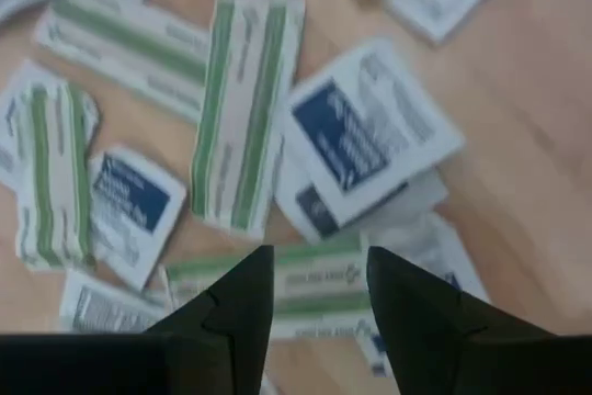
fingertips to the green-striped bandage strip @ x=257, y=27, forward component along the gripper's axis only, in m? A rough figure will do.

about 0.05m

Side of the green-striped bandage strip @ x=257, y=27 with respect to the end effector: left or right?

left

